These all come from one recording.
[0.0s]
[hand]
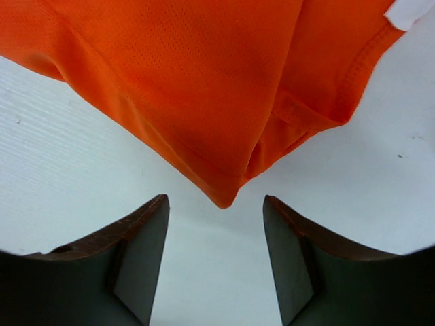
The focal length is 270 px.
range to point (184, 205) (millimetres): 207
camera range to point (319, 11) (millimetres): 131
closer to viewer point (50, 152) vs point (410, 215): point (50, 152)
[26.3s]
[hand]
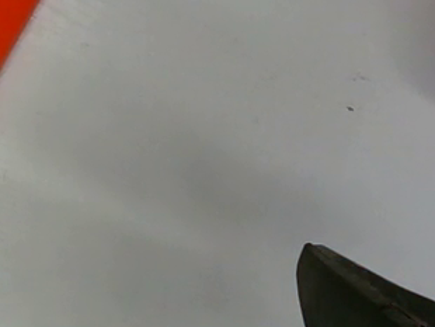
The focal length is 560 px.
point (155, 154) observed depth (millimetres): 279
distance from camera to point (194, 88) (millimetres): 278
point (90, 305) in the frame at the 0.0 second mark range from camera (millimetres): 62
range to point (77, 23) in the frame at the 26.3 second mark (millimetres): 254
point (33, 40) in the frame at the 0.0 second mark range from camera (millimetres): 116
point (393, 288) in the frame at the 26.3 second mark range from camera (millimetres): 110
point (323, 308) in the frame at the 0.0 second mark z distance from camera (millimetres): 64
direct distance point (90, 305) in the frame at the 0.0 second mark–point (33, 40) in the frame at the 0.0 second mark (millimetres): 114
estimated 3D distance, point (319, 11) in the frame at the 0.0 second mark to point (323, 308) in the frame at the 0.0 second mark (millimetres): 131
